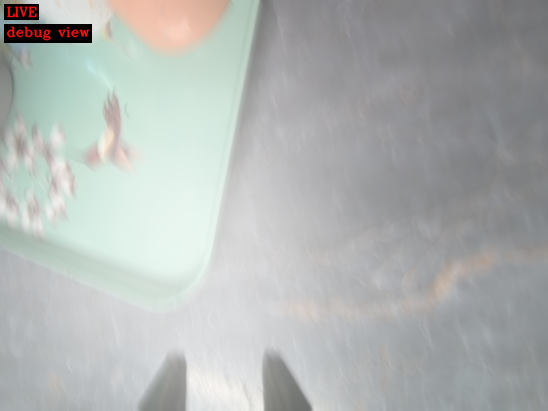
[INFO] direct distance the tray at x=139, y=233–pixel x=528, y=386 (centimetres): 23.8
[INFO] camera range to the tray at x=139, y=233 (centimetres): 19.4
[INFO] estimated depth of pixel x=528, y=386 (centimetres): 15.4
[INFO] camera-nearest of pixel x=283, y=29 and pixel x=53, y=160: pixel x=283, y=29
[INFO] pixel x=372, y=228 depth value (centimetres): 16.9
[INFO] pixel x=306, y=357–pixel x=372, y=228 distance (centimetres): 8.5
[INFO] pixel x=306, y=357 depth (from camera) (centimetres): 17.2
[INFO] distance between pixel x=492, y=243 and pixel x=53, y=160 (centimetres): 31.6
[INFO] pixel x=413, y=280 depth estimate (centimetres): 16.4
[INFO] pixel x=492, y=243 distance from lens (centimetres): 15.9
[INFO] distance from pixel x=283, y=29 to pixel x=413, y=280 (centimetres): 16.3
